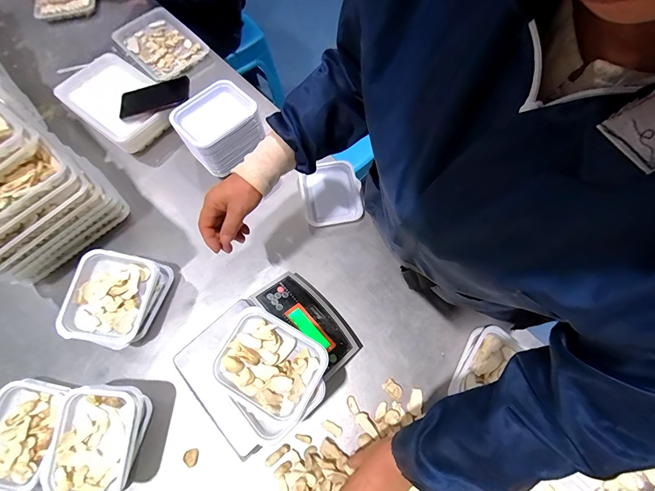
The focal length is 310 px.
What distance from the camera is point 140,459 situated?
20.01 inches

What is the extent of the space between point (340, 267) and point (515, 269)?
0.42m

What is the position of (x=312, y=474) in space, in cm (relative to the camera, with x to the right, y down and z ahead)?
(-2.3, 35.6, 48.5)

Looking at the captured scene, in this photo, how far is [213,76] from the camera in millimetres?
846

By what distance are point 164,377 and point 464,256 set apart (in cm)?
54.7

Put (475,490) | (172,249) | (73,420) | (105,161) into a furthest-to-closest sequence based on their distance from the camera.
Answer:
(105,161), (172,249), (73,420), (475,490)

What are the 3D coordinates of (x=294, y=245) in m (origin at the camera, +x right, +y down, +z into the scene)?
(-0.066, 0.001, 0.643)

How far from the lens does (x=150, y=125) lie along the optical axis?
706mm

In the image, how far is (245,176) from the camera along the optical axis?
409mm

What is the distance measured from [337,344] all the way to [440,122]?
0.40 metres

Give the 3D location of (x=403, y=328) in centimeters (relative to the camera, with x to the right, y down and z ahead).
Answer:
(14.1, 15.3, 57.7)

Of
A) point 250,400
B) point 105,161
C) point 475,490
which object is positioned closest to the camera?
point 475,490

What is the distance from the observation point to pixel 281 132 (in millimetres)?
408

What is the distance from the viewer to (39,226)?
0.53 meters

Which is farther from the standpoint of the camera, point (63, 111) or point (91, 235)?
point (63, 111)

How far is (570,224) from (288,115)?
0.34 meters

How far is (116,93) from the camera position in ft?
2.63

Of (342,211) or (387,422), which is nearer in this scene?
(387,422)

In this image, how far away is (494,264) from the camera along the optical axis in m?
0.22

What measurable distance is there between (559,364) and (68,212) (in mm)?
723

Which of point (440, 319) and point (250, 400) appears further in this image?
point (440, 319)

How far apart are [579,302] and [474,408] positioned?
207mm

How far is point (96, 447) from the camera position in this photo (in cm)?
46.5
